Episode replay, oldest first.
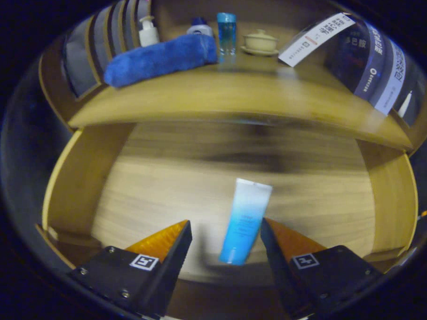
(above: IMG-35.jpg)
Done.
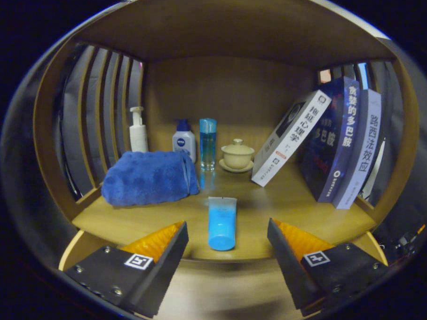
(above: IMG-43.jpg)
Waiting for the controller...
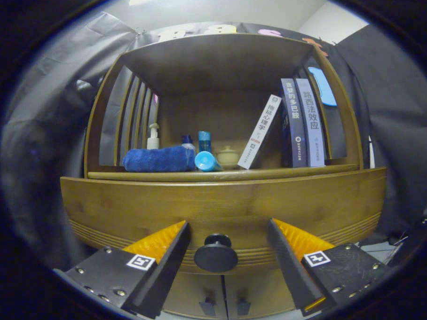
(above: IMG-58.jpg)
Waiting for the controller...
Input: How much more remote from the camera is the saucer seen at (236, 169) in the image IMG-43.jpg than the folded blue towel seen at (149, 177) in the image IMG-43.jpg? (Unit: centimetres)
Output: 13.2 centimetres
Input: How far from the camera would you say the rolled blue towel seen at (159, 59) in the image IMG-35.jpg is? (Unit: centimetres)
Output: 15.4 centimetres
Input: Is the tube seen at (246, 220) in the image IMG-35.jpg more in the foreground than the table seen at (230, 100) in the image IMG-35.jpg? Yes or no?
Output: No
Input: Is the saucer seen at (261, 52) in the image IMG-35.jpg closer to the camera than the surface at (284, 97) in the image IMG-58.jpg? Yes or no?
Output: Yes
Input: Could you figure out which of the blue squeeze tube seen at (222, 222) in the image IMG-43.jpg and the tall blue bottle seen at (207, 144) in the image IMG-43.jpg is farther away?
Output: The tall blue bottle
